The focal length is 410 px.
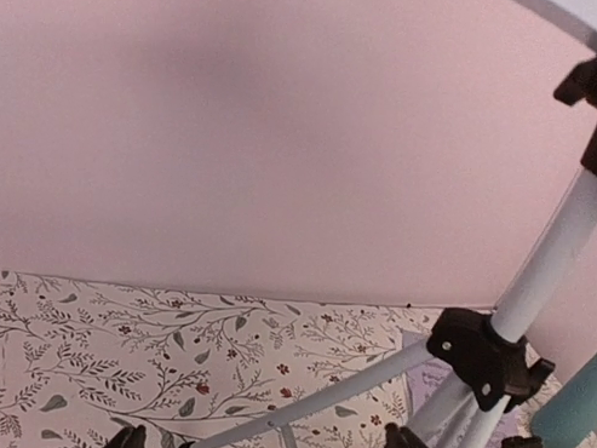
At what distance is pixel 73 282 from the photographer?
51.3cm

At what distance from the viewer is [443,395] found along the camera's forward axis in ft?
0.676

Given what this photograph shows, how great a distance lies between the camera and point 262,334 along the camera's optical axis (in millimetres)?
567

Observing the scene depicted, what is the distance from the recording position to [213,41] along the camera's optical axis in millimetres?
420

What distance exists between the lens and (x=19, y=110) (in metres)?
0.383

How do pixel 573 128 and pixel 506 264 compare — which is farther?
pixel 506 264

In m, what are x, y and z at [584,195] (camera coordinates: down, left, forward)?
(-0.013, -0.124, 0.150)

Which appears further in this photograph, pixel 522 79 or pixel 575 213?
pixel 522 79

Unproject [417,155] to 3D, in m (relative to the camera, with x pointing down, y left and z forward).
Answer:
(-0.101, -0.176, 0.591)

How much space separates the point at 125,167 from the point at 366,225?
362 millimetres

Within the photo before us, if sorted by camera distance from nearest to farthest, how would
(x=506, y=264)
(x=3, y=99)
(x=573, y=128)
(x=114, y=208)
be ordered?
(x=3, y=99) → (x=114, y=208) → (x=573, y=128) → (x=506, y=264)

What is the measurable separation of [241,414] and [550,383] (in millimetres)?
639

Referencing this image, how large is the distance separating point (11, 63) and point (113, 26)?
0.123 meters

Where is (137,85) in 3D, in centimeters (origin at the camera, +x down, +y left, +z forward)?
(-15.6, 17.7, 41.9)

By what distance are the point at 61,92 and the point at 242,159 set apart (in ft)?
0.773

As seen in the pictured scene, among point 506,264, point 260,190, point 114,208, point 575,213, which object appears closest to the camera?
point 575,213

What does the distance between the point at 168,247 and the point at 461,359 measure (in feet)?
1.454

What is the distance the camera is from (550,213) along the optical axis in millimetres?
793

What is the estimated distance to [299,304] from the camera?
0.654 metres

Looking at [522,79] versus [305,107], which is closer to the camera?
[305,107]

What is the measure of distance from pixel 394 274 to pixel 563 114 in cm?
44.5

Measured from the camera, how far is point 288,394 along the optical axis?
49.0 cm

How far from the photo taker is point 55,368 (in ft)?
1.283
